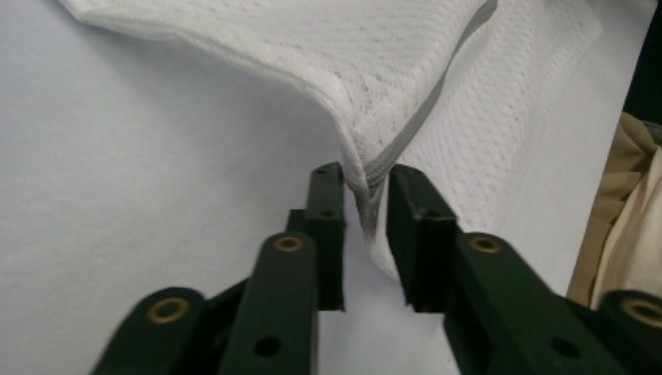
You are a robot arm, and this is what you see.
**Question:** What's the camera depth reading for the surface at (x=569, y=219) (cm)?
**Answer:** 19.1 cm

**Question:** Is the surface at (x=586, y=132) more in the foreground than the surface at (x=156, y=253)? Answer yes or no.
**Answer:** no

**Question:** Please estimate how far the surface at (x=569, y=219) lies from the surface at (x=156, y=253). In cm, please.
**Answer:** 20.8 cm

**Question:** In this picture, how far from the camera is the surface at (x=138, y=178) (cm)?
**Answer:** 10.4 cm

